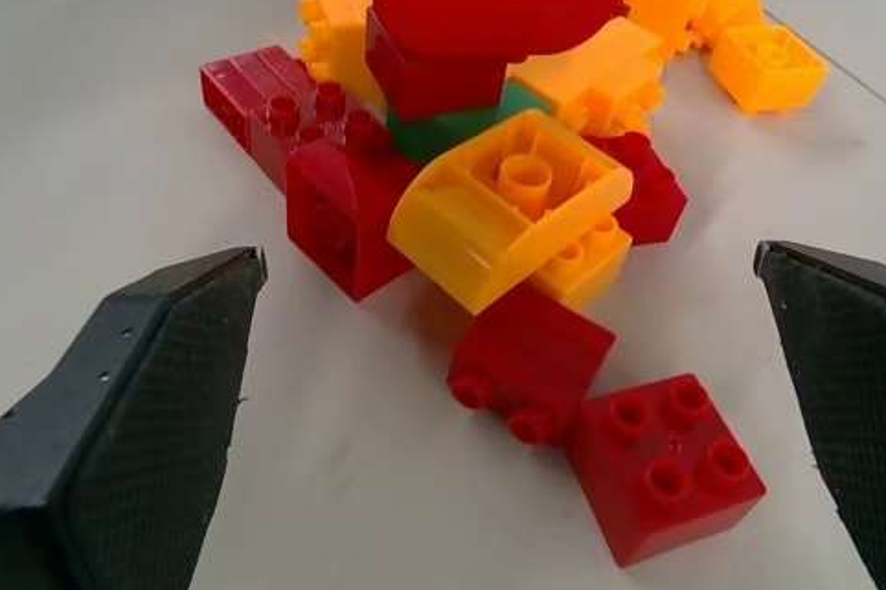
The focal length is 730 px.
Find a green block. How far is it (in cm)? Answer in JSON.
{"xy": [458, 129], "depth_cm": 17.8}
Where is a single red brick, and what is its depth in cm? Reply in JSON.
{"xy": [662, 465], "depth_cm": 14.2}
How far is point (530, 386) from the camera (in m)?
0.15
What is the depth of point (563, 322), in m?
0.16
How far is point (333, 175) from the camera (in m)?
0.17
